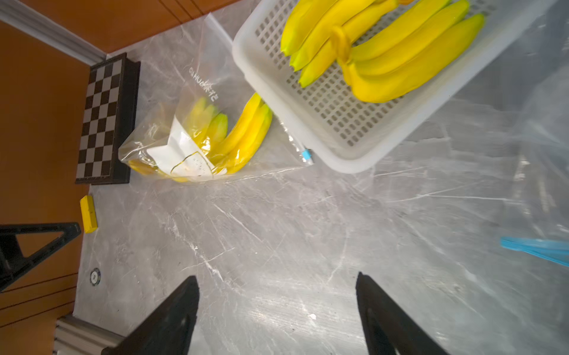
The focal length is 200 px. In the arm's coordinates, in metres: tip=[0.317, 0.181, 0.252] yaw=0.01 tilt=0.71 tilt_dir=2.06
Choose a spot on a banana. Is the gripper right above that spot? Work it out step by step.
Banana: pixel (246, 132)
Going straight down, the gripper lands at: (336, 231)
Offset right in the picture ≈ -0.141 m
Offset up in the picture ≈ 0.157 m
Picture right, in the arm's axes = (cos(yaw), sin(yaw)) = (cos(0.01), sin(0.01)) = (1.000, 0.010)
Picture up, in the arm's axes = (-sin(yaw), cos(yaw)) = (-0.010, 1.000)
Move = offset right × picture right + offset up × picture up = -0.141 × (1.000, 0.010) + 0.157 × (-0.010, 1.000) = (-0.143, 0.156) m
Goal = tip + move = (0.317, 0.181) + (-0.143, 0.156) = (0.174, 0.337) m
Length of the move = √((-0.143)² + 0.156²) = 0.212 m
Lined up (within 0.02 m)? 0.212 ≥ 0.02, so no
